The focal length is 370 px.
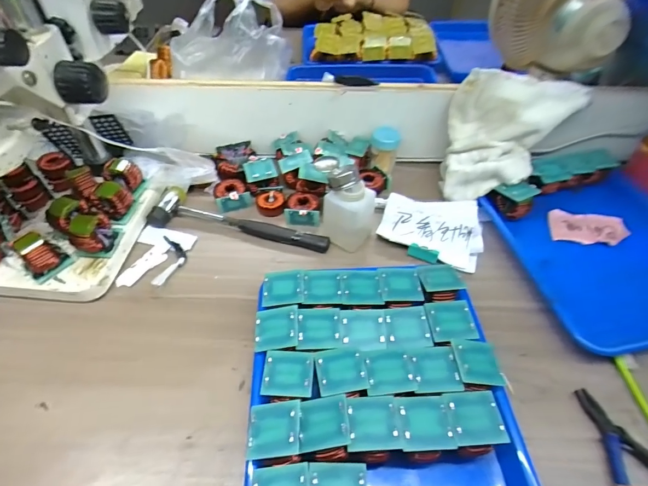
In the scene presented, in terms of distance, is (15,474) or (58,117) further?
(58,117)

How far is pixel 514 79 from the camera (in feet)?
1.893

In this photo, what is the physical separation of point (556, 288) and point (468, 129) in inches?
29.60

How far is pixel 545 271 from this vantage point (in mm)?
1136

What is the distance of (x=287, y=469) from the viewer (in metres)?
0.308

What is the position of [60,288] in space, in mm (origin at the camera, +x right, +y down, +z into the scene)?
(-320, 55, 452)

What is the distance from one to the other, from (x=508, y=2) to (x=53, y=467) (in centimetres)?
91.8

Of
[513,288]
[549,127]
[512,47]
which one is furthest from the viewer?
[512,47]

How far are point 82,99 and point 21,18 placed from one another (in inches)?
4.11

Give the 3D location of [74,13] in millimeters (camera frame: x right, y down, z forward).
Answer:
(-384, -353, 572)

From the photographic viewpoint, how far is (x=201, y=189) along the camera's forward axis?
2.008ft

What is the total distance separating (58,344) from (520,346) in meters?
0.535

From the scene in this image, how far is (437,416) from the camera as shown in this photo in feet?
1.097

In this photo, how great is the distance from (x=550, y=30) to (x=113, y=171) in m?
0.739

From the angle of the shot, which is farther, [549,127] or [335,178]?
[549,127]

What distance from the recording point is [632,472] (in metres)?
0.346

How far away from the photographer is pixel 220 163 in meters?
0.608

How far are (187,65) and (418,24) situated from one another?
680 mm

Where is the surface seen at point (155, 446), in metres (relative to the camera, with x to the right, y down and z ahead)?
(-0.164, 0.198, 0.362)

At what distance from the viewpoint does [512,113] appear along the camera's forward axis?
55.0cm

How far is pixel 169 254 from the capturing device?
20.49 inches

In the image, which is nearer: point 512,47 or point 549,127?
point 549,127

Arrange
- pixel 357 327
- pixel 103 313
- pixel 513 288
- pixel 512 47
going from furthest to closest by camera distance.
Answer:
1. pixel 512 47
2. pixel 513 288
3. pixel 103 313
4. pixel 357 327
